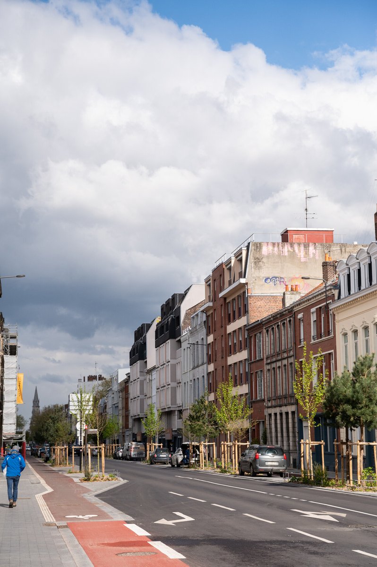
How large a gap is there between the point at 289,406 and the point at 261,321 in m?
9.18

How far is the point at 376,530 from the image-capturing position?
17.0 meters

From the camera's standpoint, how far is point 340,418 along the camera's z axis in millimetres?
32094

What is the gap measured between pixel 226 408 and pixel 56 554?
4462 cm

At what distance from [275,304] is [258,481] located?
3051 cm

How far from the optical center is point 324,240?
72312 millimetres

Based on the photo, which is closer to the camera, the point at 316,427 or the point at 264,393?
the point at 316,427

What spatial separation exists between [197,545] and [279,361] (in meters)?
45.2

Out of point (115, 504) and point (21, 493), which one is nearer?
point (115, 504)

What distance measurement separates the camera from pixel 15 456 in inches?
905

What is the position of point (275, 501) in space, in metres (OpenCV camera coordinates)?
(2.79, 6.97, 25.55)

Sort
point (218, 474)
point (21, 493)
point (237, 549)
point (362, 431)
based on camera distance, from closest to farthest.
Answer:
point (237, 549)
point (21, 493)
point (362, 431)
point (218, 474)

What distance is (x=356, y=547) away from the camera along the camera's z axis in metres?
14.3

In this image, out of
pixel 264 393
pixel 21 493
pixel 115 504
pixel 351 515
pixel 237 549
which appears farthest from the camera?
pixel 264 393

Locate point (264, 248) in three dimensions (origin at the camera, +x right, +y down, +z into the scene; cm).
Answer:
(654, -304, 6875)

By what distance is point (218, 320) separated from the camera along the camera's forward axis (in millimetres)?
79500

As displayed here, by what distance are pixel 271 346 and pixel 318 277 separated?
9.22 meters

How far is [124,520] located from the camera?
19500 millimetres

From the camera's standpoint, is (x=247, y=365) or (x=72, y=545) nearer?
(x=72, y=545)

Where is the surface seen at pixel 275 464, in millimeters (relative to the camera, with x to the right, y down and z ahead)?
(4638, 9640, 42406)

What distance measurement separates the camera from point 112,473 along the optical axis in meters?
47.7

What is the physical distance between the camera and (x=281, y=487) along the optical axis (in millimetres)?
33469

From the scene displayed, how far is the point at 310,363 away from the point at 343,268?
8978 millimetres
